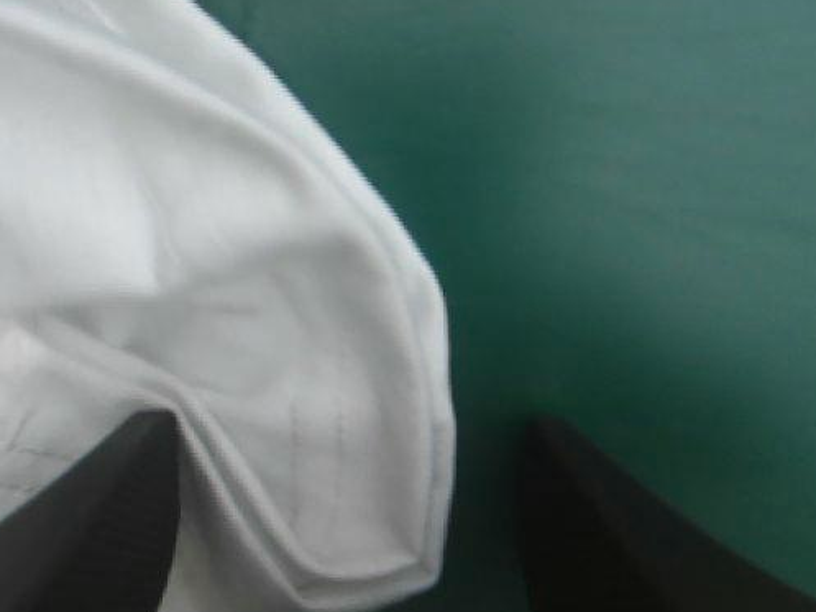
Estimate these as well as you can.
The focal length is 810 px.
Right now, the T-shirt at (342,525) is 0.008m from the gripper tips.
